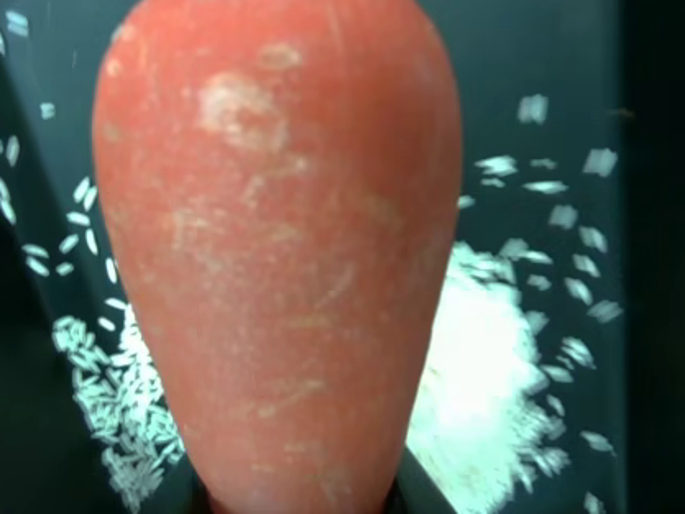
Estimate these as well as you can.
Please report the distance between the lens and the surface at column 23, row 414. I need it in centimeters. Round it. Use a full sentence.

In this image, the depth of the surface at column 23, row 414 is roughly 17 cm.

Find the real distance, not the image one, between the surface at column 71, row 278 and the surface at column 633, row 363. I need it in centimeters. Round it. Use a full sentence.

Going straight from the surface at column 71, row 278 to the surface at column 633, row 363 covers 17 cm.

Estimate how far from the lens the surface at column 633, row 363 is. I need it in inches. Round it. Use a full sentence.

From the lens, the surface at column 633, row 363 is about 7 in away.

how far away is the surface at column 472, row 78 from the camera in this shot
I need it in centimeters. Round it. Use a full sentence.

The distance between the lens and the surface at column 472, row 78 is 14 cm.

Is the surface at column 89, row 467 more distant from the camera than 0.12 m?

Yes

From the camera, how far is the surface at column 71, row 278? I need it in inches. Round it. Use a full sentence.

Relative to the camera, the surface at column 71, row 278 sits at a depth of 6 in.

